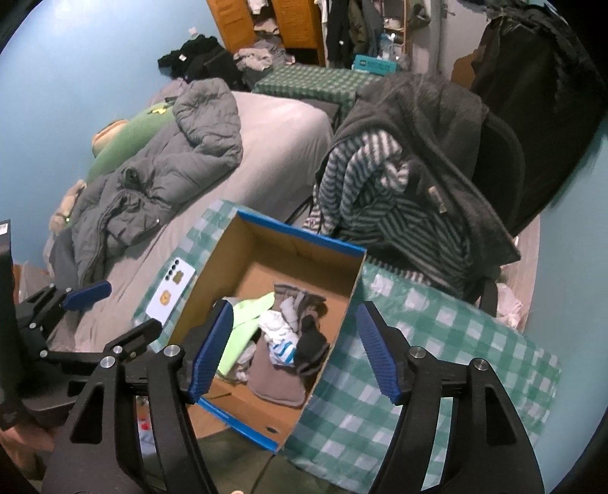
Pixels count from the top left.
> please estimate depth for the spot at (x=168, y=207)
34.8 inches
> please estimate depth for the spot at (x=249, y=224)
16.3 inches
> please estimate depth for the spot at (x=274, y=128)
41.1 inches
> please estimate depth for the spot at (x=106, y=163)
43.0 inches
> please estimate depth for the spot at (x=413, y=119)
14.2 inches
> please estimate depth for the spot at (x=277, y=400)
13.0 inches
